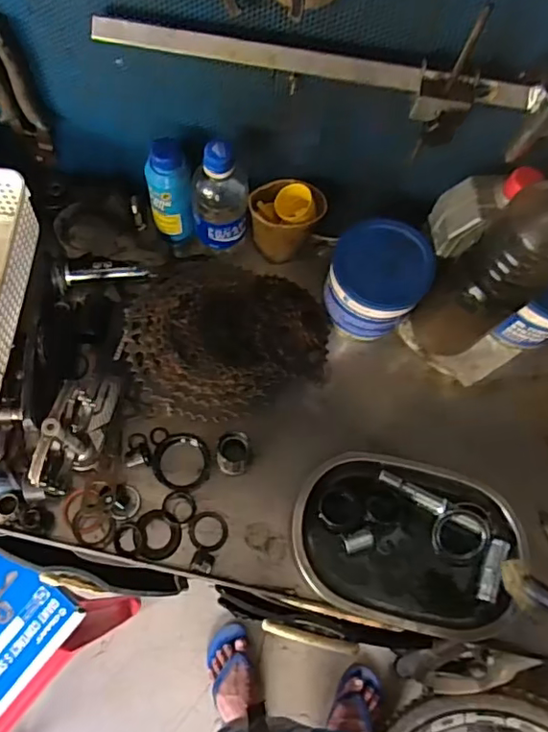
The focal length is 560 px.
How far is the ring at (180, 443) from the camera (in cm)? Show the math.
Opposite edges: (150, 462), (211, 462)
True size ≈ 6.5 cm
Apparent size = 211 - 150 = 61 px
Distance = focal length × true size / apparent size = 560 × 6.5 / 61 = 59.7 cm
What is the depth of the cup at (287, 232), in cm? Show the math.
Opposite edges: (286, 178), (286, 262)
True size ≈ 9.5 cm
Apparent size = 262 - 178 = 84 px
Distance = focal length × true size / apparent size = 560 × 9.5 / 84 = 63.3 cm
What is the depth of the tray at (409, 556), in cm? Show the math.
Opposite edges: (301, 492), (523, 558)
True size ≈ 22.7 cm
Apparent size = √((523 - 301)² + (558 - 492)²) = 232 px
Distance = focal length × true size / apparent size = 560 × 22.7 / 232 = 54.8 cm
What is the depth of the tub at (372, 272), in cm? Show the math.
Opposite edges: (374, 218), (374, 340)
True size ≈ 13.2 cm
Apparent size = 340 - 218 = 122 px
Distance = focal length × true size / apparent size = 560 × 13.2 / 122 = 60.6 cm
